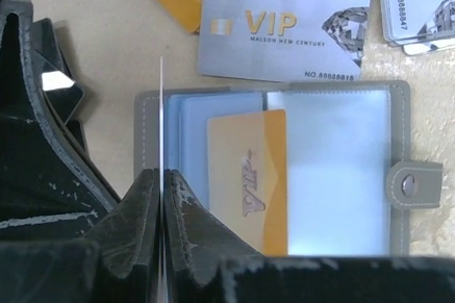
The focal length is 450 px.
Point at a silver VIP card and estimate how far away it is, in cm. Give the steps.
Position in the image: (281, 25)
Edges: (201, 25), (365, 35)
Apparent size = √((365 − 201)² + (35 − 25)²) = 164 px
True size ≈ 8.6 cm
Distance from the camera = focal length × true size ÷ apparent size = 450 × 8.6 ÷ 164 = 23.6 cm
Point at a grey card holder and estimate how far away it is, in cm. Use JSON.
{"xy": [357, 181], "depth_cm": 23.8}
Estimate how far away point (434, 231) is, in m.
0.229
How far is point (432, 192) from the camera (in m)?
0.216
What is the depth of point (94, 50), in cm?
28.0
